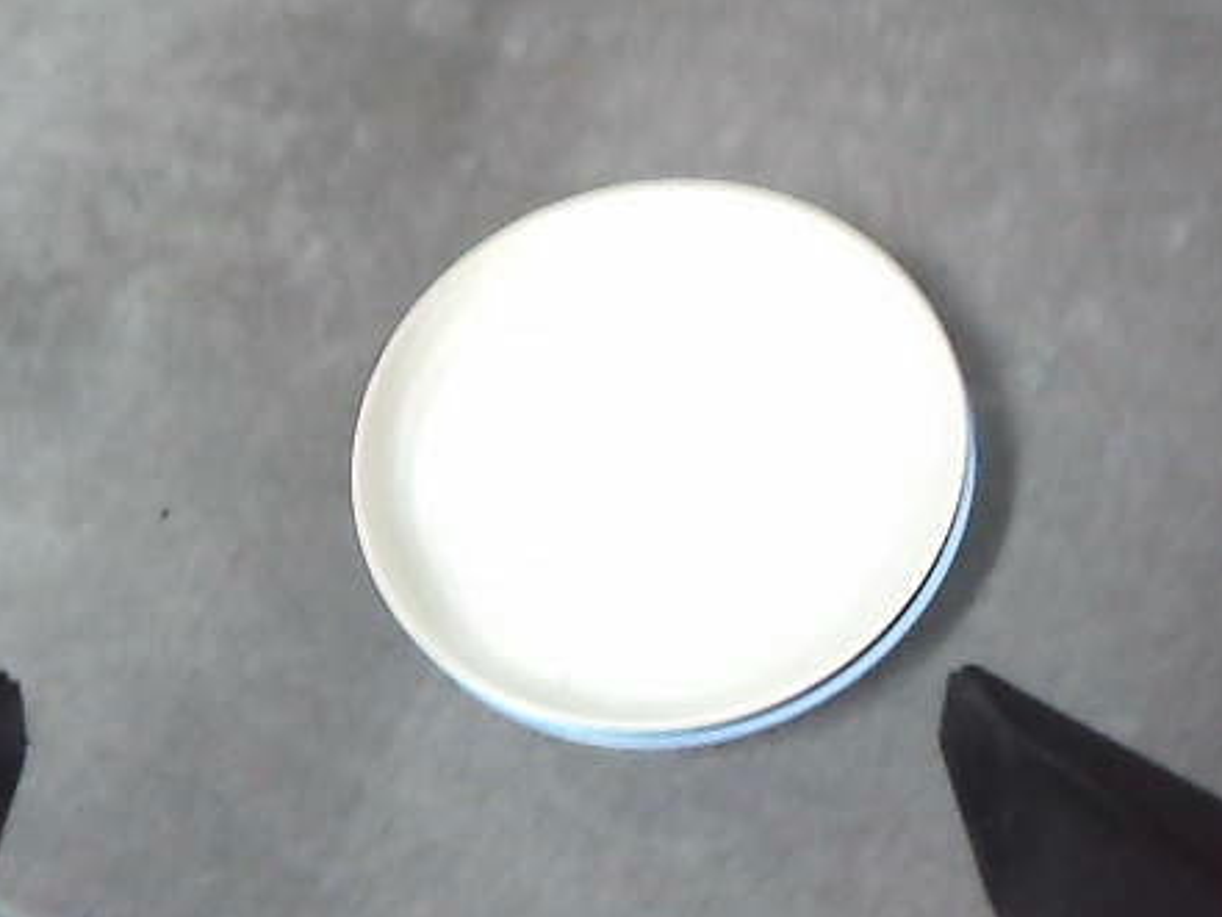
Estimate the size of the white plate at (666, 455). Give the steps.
Actual size: about 20.5 cm
Edge pixels: (363, 549), (959, 378)
Size in pixels = sqrt((959 - 363)^2 + (549 - 378)^2) = 620 px
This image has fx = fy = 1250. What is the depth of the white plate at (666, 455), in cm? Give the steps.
Depth = focal length * actual size / size in pixels = 1250 * 20.5 / 620 = 41.3 cm
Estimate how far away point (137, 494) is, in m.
0.511
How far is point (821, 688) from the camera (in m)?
0.370
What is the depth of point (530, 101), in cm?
55.6
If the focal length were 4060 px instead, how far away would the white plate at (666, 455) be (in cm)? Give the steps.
Depth = focal length * actual size / size in pixels = 4060 * 20.5 / 620 = 134.2 cm
